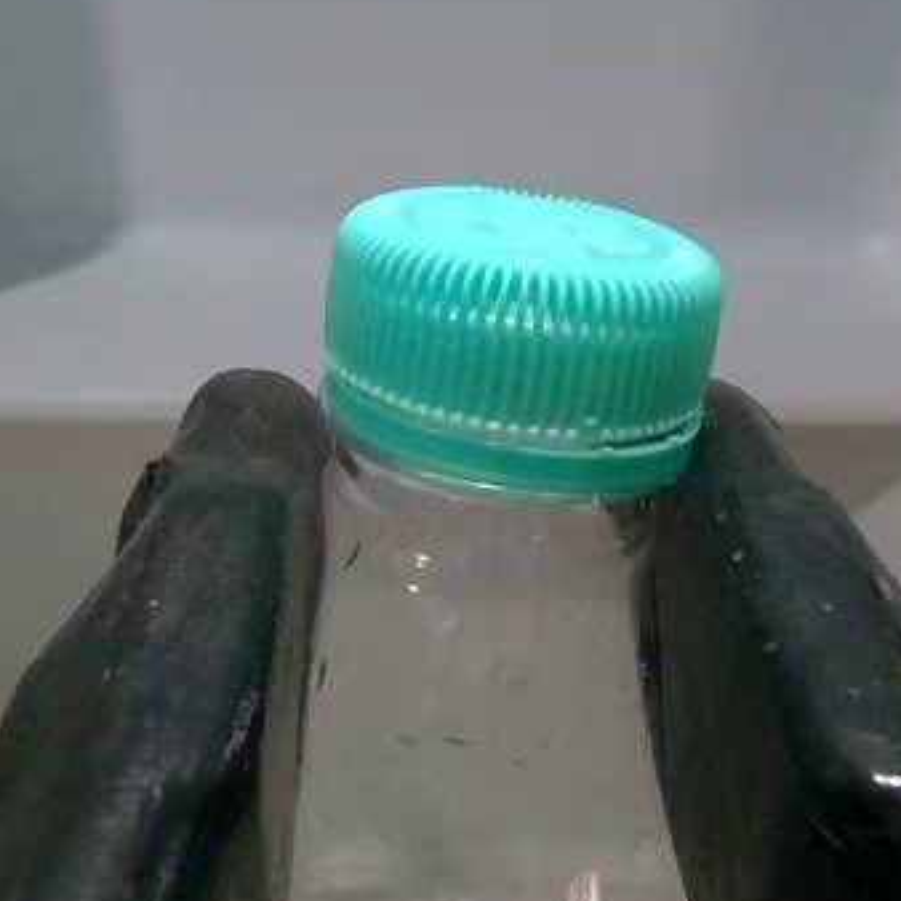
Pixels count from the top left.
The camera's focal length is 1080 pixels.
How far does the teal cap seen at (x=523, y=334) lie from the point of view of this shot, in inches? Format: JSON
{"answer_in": 2.8}

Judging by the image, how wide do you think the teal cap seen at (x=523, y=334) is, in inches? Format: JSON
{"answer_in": 1.1}

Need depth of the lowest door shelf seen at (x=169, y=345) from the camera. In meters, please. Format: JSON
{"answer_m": 0.253}

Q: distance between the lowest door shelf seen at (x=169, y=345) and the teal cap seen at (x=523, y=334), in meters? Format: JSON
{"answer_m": 0.191}

